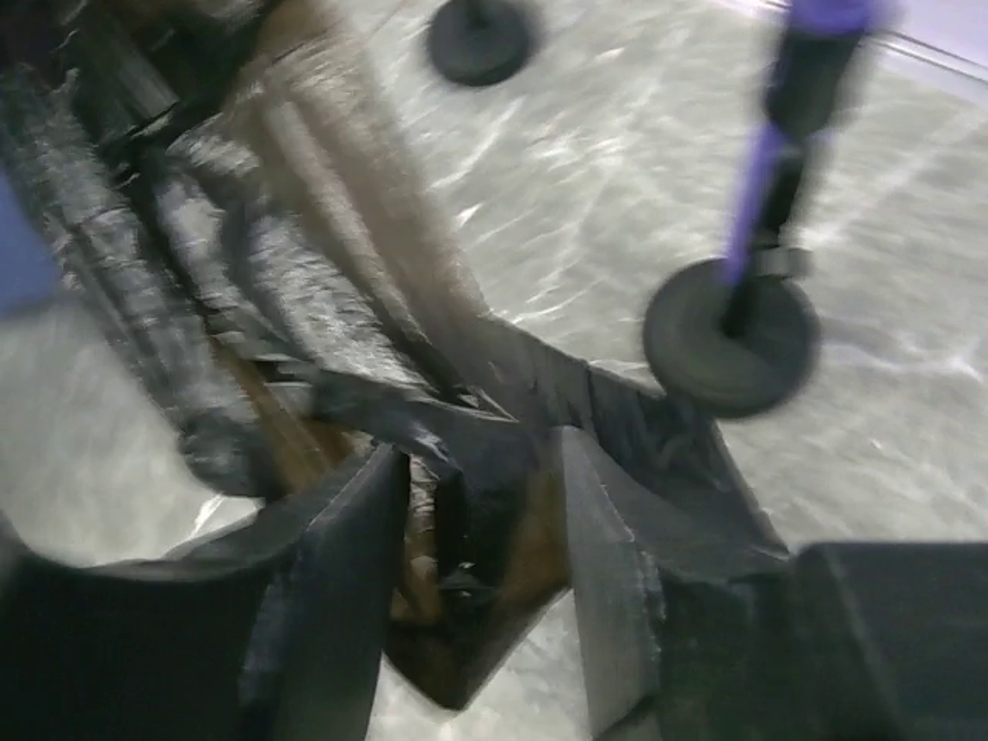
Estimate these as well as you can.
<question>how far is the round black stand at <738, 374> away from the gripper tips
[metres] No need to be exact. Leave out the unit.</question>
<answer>0.29</answer>
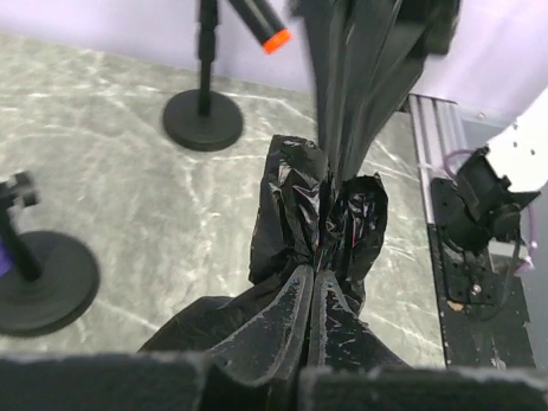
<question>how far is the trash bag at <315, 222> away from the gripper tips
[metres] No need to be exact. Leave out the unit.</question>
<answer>0.02</answer>
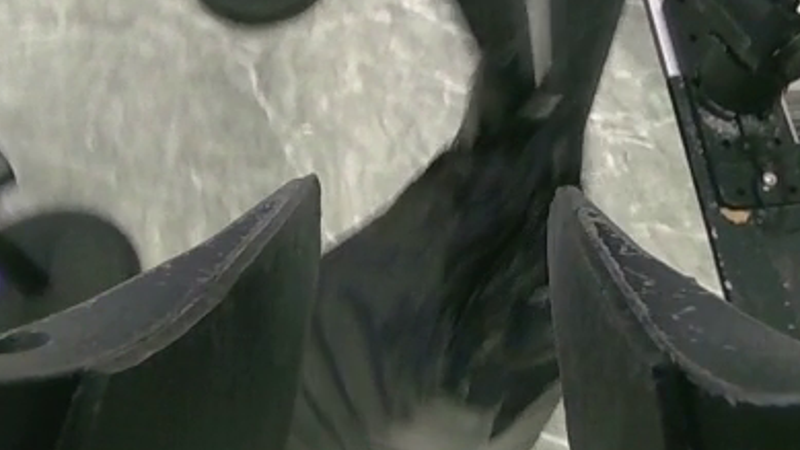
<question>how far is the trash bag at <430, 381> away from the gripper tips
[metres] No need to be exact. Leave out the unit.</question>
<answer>0.06</answer>
